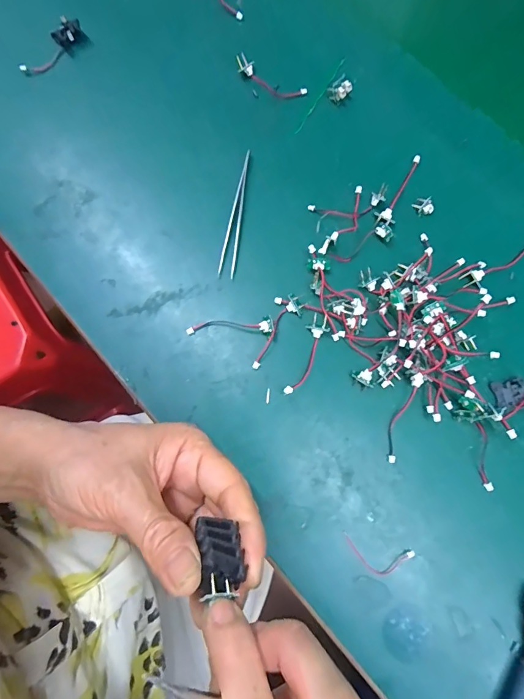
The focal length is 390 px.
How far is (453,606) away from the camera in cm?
23.9

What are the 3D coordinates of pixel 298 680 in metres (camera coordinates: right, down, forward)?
(0.013, 0.117, 0.140)

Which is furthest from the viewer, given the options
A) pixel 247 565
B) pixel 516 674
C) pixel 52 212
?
pixel 52 212

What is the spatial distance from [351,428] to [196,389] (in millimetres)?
108

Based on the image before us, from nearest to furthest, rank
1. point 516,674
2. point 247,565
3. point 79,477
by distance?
point 247,565, point 79,477, point 516,674

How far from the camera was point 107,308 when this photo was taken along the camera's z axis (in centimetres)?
28.6

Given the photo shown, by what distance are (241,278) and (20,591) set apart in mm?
260

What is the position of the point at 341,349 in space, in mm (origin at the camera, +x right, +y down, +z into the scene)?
(56, 0, 274)

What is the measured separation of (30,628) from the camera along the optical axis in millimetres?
249

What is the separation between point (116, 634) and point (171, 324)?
229 millimetres

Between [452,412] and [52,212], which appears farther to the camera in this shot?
[52,212]

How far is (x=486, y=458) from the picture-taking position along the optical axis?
259mm

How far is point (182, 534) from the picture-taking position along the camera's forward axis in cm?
18.2

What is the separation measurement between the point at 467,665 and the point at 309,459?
14.8 cm

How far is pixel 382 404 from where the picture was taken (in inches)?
10.32

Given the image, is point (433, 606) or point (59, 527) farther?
point (59, 527)

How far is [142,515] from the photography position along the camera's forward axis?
0.605 feet

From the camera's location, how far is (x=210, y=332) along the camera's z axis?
0.28 metres

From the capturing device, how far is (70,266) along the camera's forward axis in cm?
29.6

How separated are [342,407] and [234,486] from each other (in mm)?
98

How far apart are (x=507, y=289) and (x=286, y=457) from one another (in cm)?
20.1

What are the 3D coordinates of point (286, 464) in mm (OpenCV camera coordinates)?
(16, 75, 259)

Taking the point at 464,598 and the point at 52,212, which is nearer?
the point at 464,598
